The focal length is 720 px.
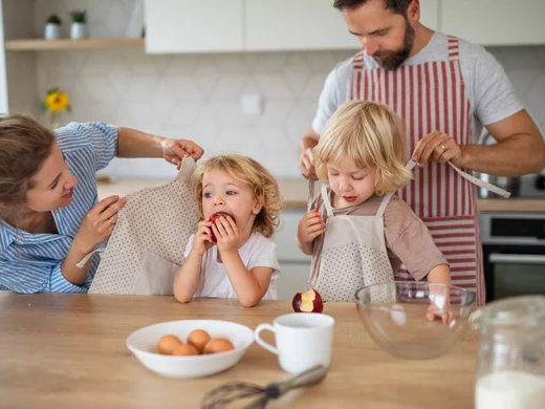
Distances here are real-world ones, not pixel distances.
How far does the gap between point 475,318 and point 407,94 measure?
1.03m

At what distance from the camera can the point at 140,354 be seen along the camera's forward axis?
1080mm

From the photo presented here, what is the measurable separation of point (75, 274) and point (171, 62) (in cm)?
199

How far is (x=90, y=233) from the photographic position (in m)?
1.63

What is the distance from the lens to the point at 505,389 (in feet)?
2.89

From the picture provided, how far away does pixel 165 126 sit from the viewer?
351 cm

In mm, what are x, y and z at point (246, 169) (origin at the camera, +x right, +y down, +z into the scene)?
(-60, -82, 1689)

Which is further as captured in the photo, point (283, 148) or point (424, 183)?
point (283, 148)

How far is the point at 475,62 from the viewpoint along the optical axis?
1947 mm

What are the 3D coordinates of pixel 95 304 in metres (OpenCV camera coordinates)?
(-0.37, 0.21, 1.49)

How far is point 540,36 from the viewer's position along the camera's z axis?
2.83 meters

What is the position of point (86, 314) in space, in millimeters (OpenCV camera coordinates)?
(-371, 218, 1429)

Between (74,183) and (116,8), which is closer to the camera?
(74,183)

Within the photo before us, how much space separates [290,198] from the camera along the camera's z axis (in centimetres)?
287

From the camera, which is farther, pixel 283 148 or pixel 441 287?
pixel 283 148

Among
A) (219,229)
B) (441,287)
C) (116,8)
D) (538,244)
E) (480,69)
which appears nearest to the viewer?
(441,287)

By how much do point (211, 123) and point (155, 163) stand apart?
348mm

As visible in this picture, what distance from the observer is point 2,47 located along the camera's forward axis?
3.25 metres

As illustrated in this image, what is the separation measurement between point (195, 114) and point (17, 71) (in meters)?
0.86

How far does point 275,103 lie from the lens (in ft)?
11.2

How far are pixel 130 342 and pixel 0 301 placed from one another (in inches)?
21.0

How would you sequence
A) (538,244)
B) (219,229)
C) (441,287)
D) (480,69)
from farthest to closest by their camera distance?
(538,244) > (480,69) > (219,229) > (441,287)

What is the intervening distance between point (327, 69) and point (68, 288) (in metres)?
1.98
